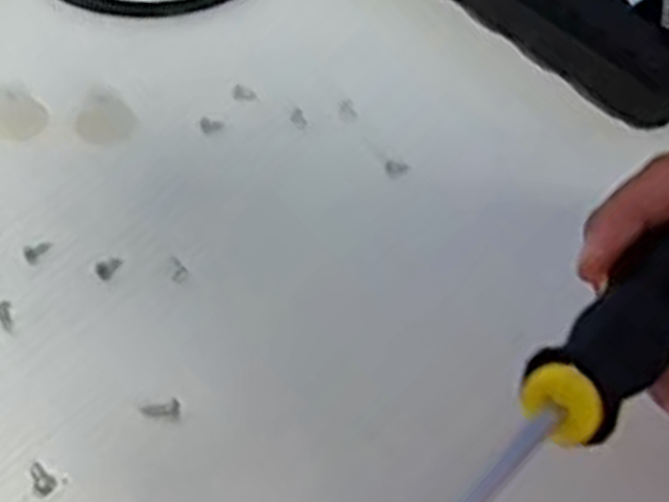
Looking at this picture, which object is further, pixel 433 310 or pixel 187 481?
pixel 433 310

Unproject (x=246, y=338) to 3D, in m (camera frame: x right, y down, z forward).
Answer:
(-0.030, 0.030, 0.393)

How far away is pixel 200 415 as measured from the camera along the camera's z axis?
0.37m

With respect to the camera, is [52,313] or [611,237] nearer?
[611,237]

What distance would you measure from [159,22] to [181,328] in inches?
6.95

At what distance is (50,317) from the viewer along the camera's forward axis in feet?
1.31

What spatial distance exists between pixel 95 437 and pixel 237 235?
9.4 cm

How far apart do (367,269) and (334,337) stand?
0.03 metres

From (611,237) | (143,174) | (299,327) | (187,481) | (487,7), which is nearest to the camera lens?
(611,237)

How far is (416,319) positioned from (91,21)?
8.58 inches

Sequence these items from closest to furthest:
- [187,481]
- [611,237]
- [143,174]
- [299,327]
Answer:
1. [611,237]
2. [187,481]
3. [299,327]
4. [143,174]

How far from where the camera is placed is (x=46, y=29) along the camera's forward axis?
19.70 inches

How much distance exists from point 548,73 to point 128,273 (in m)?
0.21

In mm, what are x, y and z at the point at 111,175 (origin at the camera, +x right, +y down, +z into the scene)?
(-89, -30, 445)

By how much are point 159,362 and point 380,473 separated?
0.277ft

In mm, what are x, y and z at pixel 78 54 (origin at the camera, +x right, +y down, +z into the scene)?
(-114, -87, 489)

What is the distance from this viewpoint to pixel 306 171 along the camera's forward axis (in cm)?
44.8

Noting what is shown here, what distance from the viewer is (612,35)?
47.9cm

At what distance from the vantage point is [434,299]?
16.02 inches

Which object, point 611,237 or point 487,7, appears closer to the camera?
point 611,237

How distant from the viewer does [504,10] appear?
1.618 ft

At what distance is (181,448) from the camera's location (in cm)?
36.6

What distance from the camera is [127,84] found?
1.570ft
